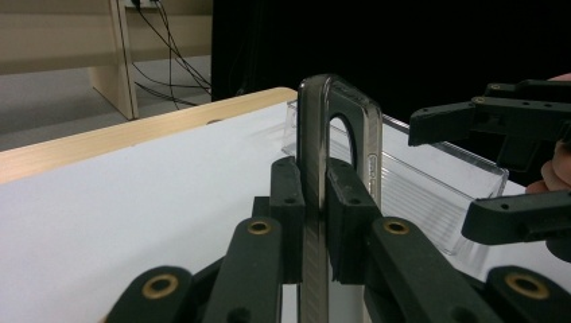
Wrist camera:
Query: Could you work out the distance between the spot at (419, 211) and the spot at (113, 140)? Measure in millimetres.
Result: 419 mm.
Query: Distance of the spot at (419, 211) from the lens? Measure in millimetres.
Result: 348 mm.
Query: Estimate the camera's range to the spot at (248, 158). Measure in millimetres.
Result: 398 mm.
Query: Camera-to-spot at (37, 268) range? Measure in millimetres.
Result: 227 mm.
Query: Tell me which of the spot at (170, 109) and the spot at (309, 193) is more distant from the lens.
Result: The spot at (170, 109).
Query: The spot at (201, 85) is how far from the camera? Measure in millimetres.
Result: 1887 mm.
